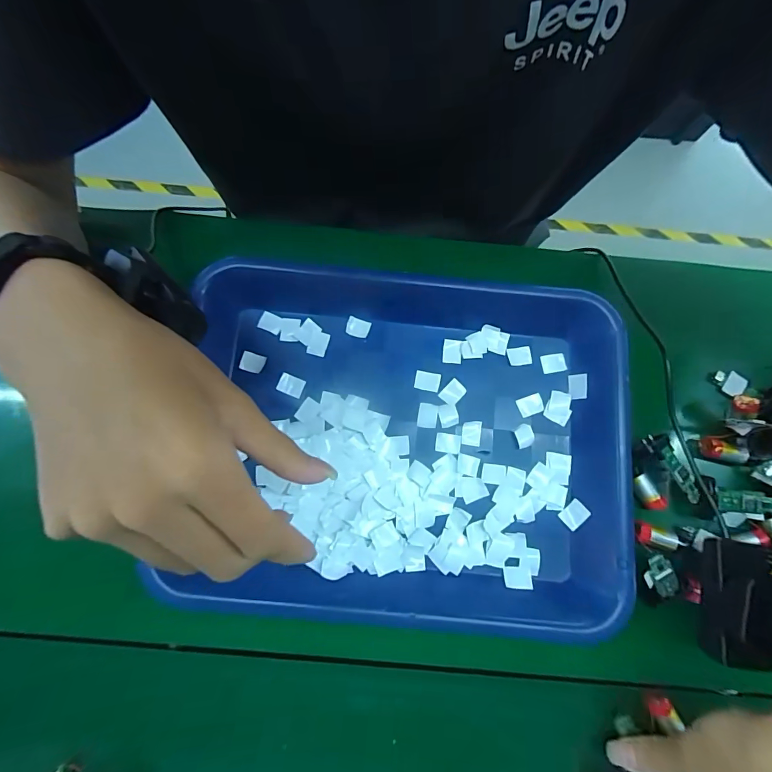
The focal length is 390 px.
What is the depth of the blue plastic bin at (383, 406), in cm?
31.0
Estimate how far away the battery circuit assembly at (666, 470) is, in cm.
30.1
